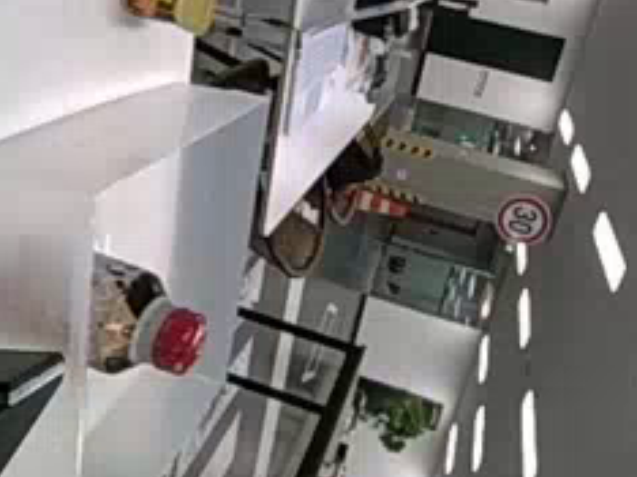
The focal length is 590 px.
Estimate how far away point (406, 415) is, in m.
9.526
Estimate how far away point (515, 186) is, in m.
8.008
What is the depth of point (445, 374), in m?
9.987
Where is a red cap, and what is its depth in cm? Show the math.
Location: (181, 339)
Edges: (167, 368), (195, 312)
Apparent size = √((195 - 167)² + (368 - 312)²) = 63 px
Physical size ≈ 3.5 cm
Distance from the camera = focal length · physical size / apparent size = 590 · 3.5 / 63 = 32.8 cm
